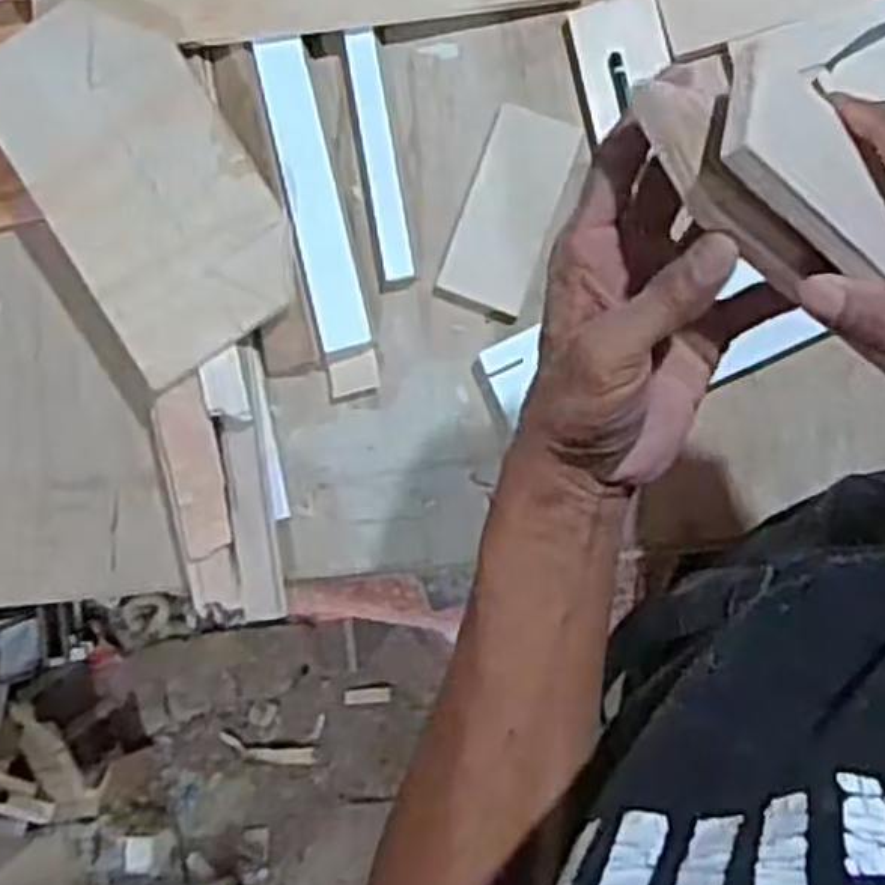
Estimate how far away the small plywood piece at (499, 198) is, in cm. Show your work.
Endpoints: (549, 116), (476, 310)
Physical size ~ 13.8 cm
Apparent size = sqrt((549 - 476)**2 + (310 - 116)**2) = 207 px
Focal length ~ 1070 px
Depth = focal length * physical size / apparent size = 1070 * 13.8 / 207 = 71.3 cm
